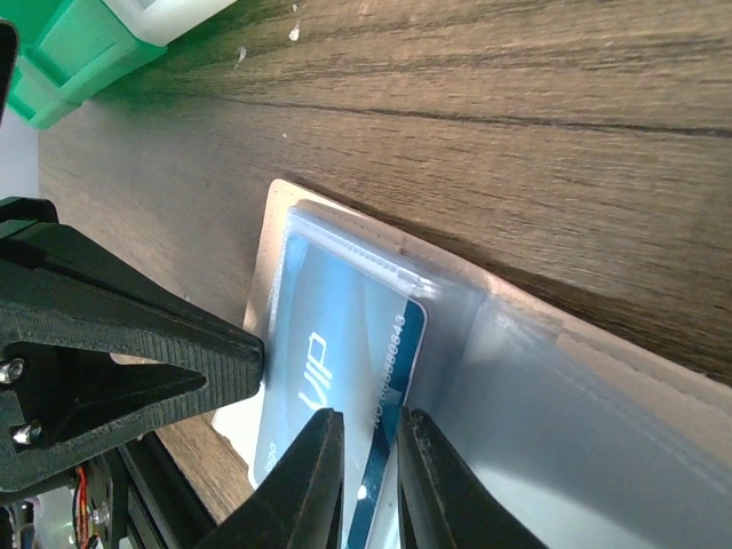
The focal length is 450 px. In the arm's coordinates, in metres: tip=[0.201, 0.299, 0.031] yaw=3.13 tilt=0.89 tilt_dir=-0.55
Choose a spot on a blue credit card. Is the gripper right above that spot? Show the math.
Blue credit card: pixel (344, 342)
Where the gripper would land: (381, 431)
Offset right in the picture ~ -0.012 m
Offset up in the picture ~ 0.018 m
Picture right, in the arm's axes = (cos(yaw), sin(yaw)) = (cos(3.13), sin(3.13)) = (-1.000, 0.012)
Picture up, in the arm's axes = (-sin(yaw), cos(yaw)) = (-0.012, -1.000)
Move = offset right * picture right + offset up * picture up = -0.012 * (-1.000, 0.012) + 0.018 * (-0.012, -1.000) = (0.012, -0.018) m
New position = tip + move = (0.201, 0.299) + (0.012, -0.018) = (0.213, 0.281) m
Length of the move = sqrt(0.012**2 + (-0.018)**2) = 0.022 m
Lined up (within 0.02 m)? 0.022 >= 0.02, so no
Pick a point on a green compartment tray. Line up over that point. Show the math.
Green compartment tray: pixel (77, 48)
Where the gripper would land: (381, 431)
Offset right in the picture ~ -0.144 m
Offset up in the picture ~ 0.124 m
Picture right, in the arm's axes = (cos(yaw), sin(yaw)) = (cos(3.13), sin(3.13)) = (-1.000, 0.012)
Picture up, in the arm's axes = (-sin(yaw), cos(yaw)) = (-0.012, -1.000)
Move = offset right * picture right + offset up * picture up = -0.144 * (-1.000, 0.012) + 0.124 * (-0.012, -1.000) = (0.143, -0.126) m
New position = tip + move = (0.201, 0.299) + (0.143, -0.126) = (0.344, 0.173) m
Length of the move = sqrt(0.143**2 + (-0.126)**2) = 0.191 m
Lined up to begin with (within 0.02 m)? 0.191 >= 0.02, so no
